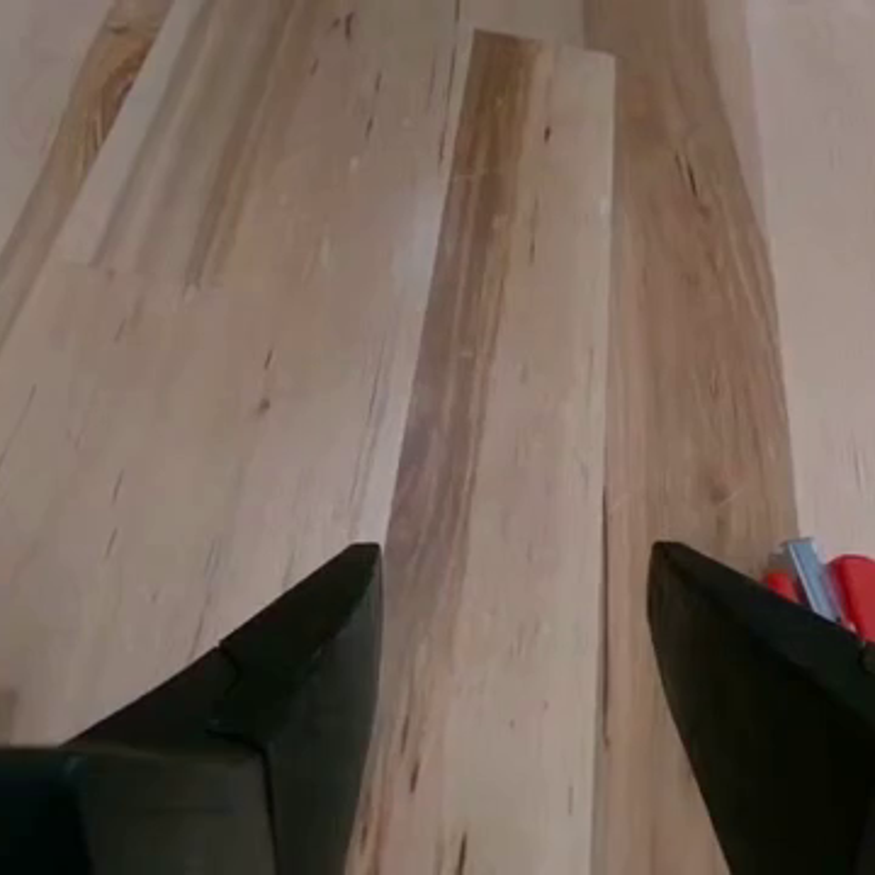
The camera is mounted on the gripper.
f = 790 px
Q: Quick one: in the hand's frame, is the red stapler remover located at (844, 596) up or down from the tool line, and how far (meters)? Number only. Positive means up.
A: -0.025
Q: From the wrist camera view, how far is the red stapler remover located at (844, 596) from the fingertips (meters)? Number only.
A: 0.076
